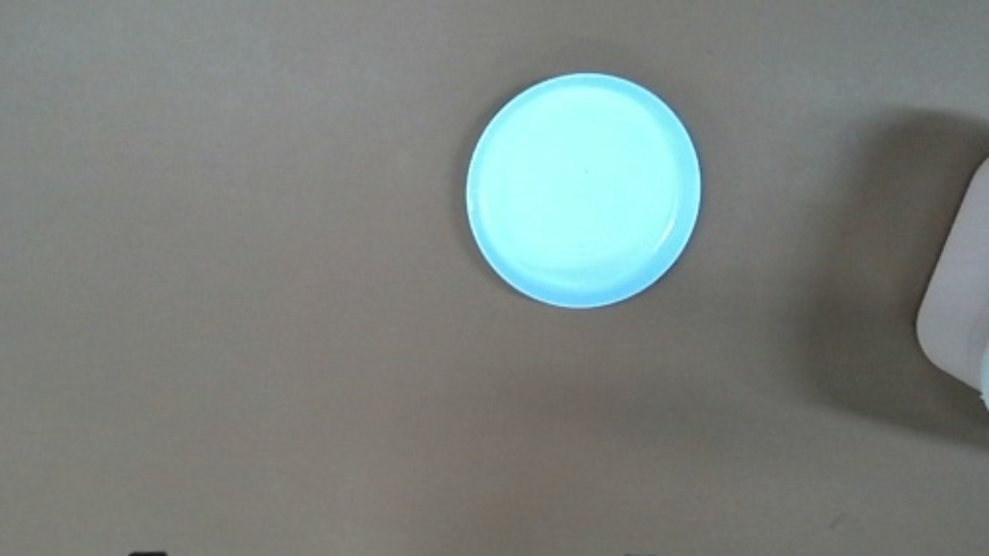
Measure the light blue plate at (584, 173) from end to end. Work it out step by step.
Actual size: about 18.6 cm
Edge pixels: (584, 74), (584, 307)
Size in the image = 307 - 74 = 233 px
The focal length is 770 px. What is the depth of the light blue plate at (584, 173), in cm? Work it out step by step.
Depth = focal length * actual size / size in the image = 770 * 18.6 / 233 = 61.5 cm
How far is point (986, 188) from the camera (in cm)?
57.5
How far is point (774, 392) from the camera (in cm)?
65.6
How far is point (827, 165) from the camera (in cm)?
61.6
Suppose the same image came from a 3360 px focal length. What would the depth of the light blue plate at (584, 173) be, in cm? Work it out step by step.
Depth = focal length * actual size / size in the image = 3360 * 18.6 / 233 = 268.2 cm
